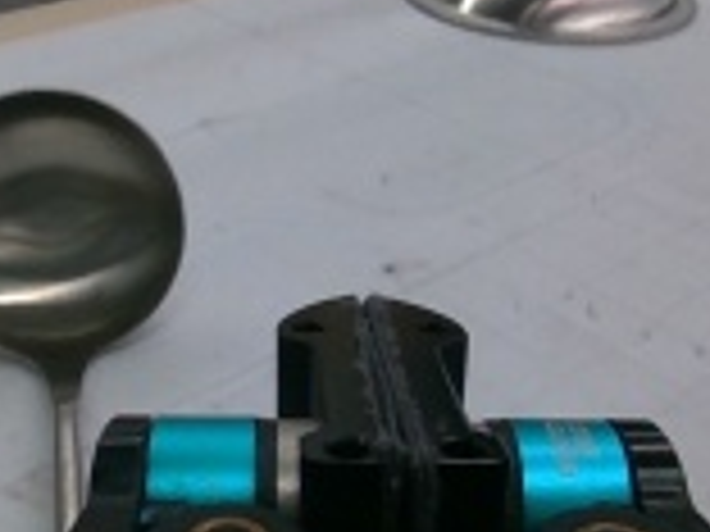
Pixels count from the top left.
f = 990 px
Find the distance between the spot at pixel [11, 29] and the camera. around 0.459 m
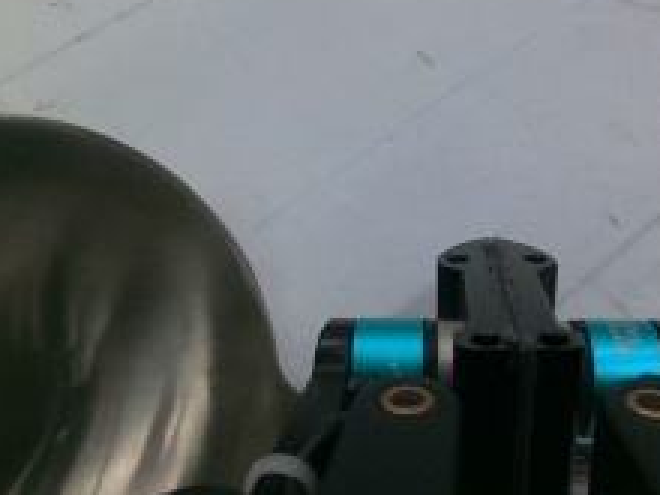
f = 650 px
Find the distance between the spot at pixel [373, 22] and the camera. around 0.151 m
